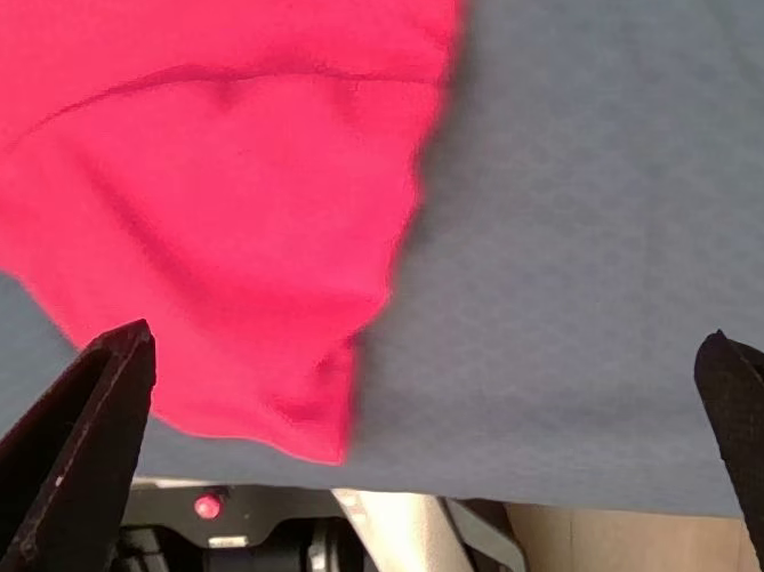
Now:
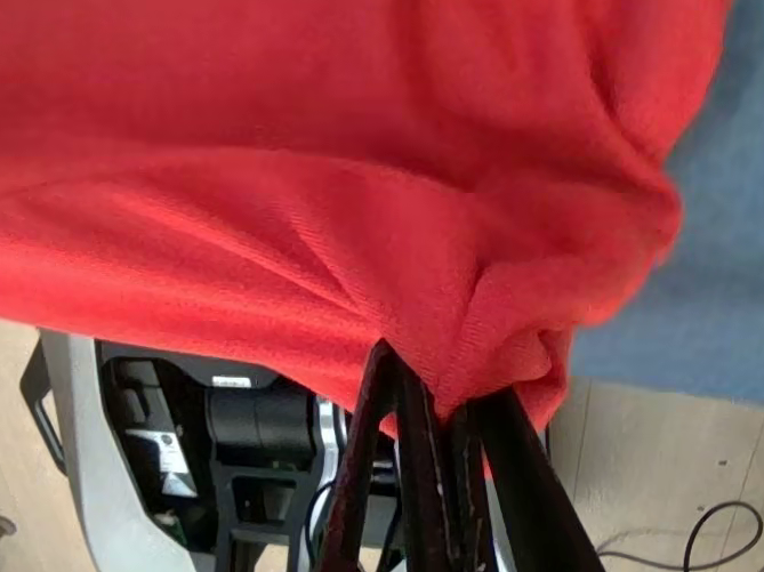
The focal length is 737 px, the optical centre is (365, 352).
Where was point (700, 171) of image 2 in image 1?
[541, 339]
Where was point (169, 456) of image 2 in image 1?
out of view
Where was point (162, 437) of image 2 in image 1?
out of view
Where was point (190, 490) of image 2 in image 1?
out of view
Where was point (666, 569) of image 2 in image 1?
out of view
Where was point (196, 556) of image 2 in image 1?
out of view
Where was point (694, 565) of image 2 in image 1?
out of view
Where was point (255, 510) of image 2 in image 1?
out of view
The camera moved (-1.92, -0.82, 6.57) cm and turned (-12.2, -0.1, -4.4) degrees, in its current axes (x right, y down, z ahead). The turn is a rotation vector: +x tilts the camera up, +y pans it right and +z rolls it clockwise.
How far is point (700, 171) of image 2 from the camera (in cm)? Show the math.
Match in image 1: (541, 339)
Lens distortion: small
Corrected for the turn = (541, 339) rotated by (12.2, 0.1, 4.4) degrees = (553, 193)
Parallax in x = 553 - 700 = -147 px
Pixels from centre = 553 - 365 = 188 px
Depth = (focal length * move right - pixels from centre * move ahead) / parallax = (737 * (-1.92) - 188 * 6.57) / (-147) = (-1415.04 - 1235.16) / (-147) = -2650.2 / (-147) = 18.0 cm
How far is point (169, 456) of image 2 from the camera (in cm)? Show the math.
Match in image 1: out of view, so can't triangulate
Depth ≈ 85.4 cm
